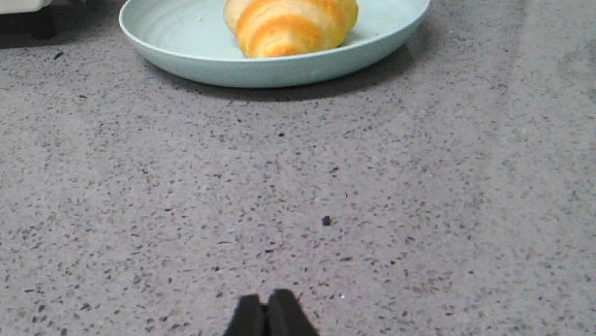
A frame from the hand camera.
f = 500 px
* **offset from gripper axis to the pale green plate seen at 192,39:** 5.0 cm left, 4.7 cm up.
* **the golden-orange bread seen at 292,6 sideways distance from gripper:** 1.6 cm right.
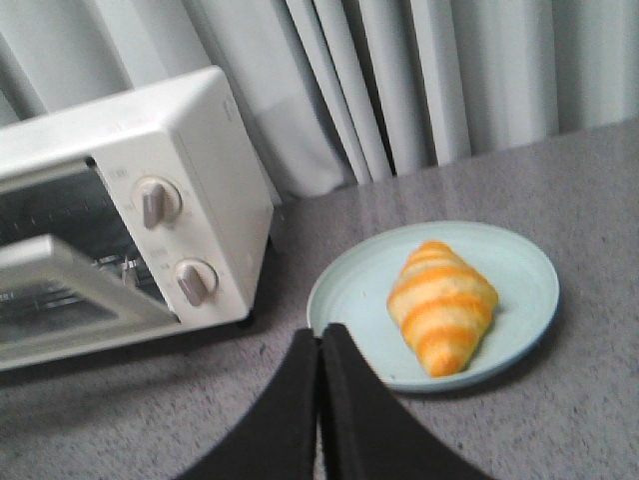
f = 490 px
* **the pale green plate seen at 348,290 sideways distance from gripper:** 2.8 cm right.
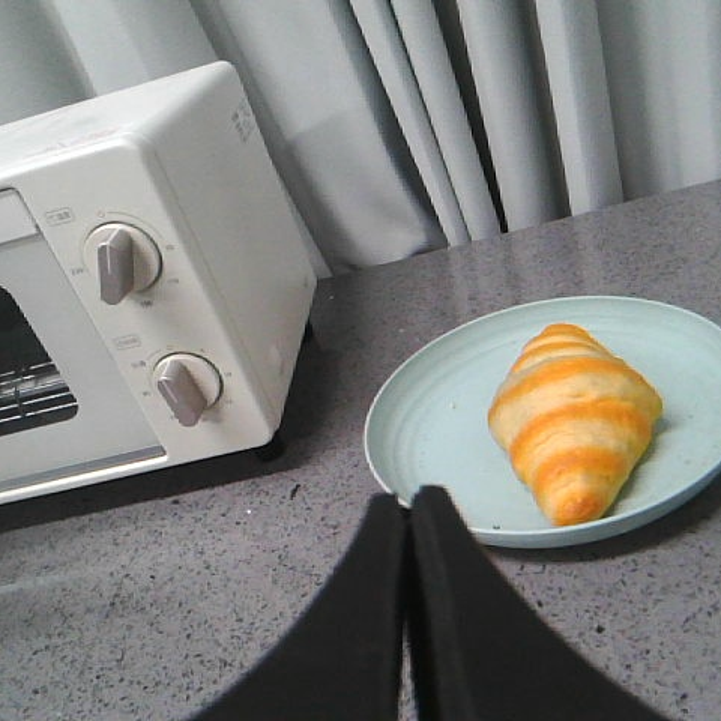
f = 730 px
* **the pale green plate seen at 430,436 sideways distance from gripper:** 1.3 cm right.
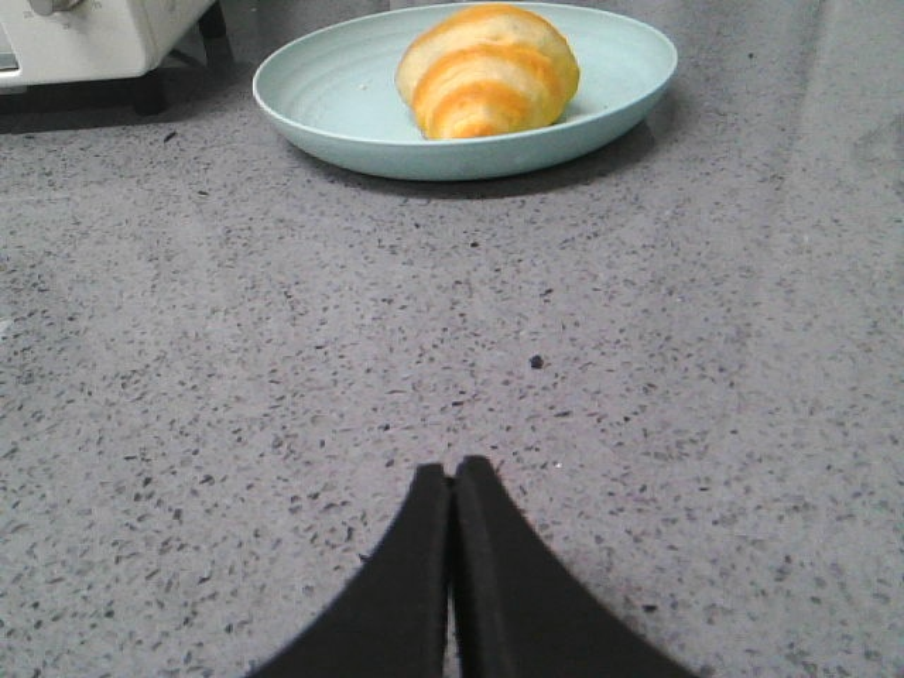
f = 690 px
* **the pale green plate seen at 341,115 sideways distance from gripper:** 5.6 cm left.
